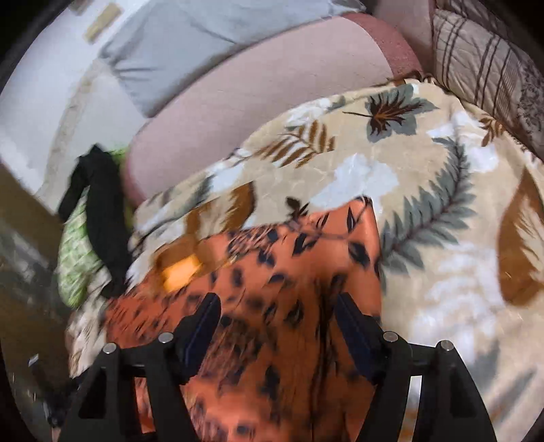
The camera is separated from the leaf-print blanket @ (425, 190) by 17.2 centimeters.
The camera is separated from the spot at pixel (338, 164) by 25.2 centimeters.
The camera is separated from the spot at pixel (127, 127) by 53.1 centimeters.
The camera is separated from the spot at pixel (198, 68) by 34.0 centimeters.
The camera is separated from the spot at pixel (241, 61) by 30.9 centimeters.
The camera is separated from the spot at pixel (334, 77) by 27.8 centimeters.
